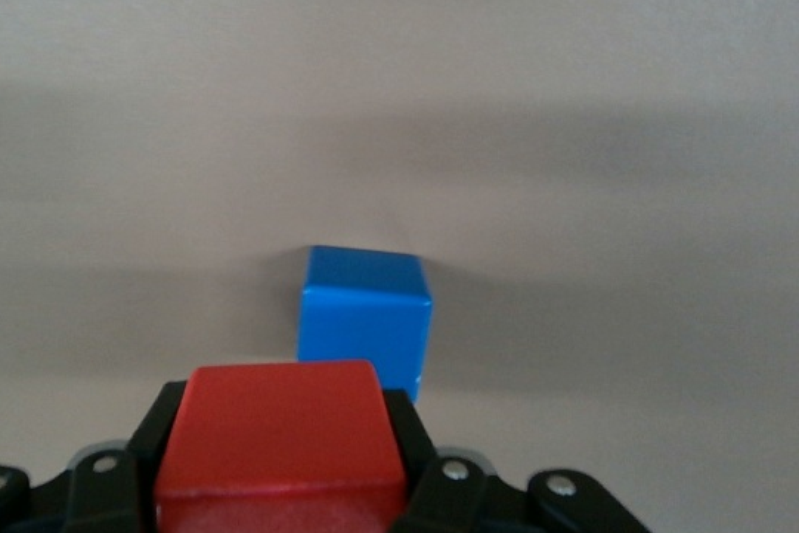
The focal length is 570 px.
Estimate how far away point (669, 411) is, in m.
0.285
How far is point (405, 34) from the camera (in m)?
0.238
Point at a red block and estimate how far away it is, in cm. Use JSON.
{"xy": [281, 443], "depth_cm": 12.2}
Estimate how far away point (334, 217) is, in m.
0.261
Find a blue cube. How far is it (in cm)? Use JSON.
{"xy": [364, 318], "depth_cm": 22.3}
